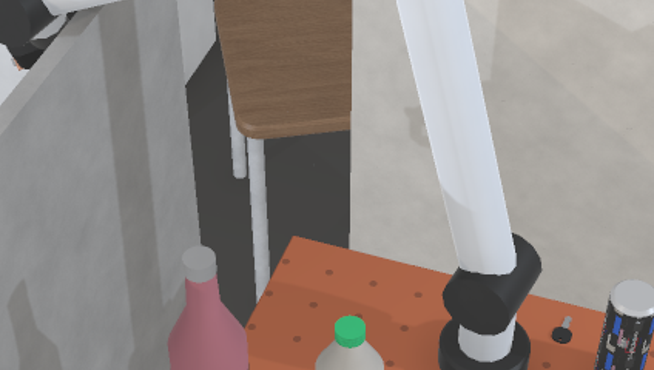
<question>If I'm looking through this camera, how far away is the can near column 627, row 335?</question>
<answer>Roughly 1.41 meters.</answer>
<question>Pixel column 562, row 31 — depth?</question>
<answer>Roughly 1.64 meters.</answer>
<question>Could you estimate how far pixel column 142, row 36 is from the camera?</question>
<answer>Roughly 1.42 meters.</answer>
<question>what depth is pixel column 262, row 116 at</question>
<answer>Roughly 2.31 meters.</answer>
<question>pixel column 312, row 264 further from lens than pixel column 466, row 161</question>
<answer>Yep.</answer>
